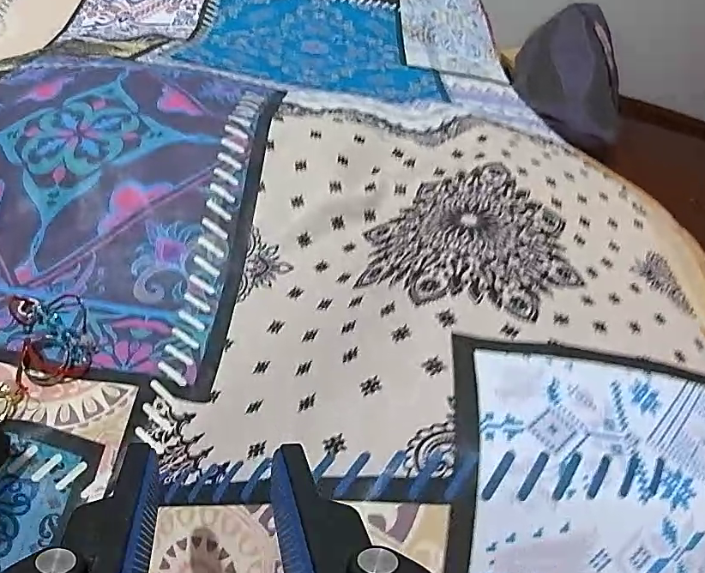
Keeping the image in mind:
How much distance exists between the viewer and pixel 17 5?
513 mm

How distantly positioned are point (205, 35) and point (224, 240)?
0.39m

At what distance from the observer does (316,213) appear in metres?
0.25

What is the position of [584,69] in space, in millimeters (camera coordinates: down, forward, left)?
(-567, 1238, -650)

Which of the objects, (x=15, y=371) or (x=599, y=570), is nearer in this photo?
(x=599, y=570)

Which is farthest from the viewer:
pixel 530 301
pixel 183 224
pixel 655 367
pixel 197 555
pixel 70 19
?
pixel 70 19

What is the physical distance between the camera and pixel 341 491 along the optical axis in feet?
0.45

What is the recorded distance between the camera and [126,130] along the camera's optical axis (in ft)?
0.88

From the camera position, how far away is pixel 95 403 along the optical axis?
18.3 cm

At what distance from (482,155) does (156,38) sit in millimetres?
402

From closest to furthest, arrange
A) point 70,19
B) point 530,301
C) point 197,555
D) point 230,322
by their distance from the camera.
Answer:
point 197,555 → point 530,301 → point 230,322 → point 70,19

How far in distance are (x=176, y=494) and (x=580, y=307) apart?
0.526 feet

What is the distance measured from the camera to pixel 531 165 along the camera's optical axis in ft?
0.86

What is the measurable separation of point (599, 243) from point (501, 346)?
0.10 metres

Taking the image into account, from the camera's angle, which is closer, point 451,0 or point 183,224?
point 183,224

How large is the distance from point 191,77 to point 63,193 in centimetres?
13.0

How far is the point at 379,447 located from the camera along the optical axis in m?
0.14

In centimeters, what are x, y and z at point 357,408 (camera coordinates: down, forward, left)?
(3.6, 15.6, -0.2)

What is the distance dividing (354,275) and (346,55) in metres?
0.37

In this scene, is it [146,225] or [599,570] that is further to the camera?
[146,225]

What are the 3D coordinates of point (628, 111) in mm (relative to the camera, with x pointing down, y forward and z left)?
(-603, 1605, -999)

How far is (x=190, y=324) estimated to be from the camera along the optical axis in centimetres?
21.9

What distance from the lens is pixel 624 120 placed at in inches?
62.54
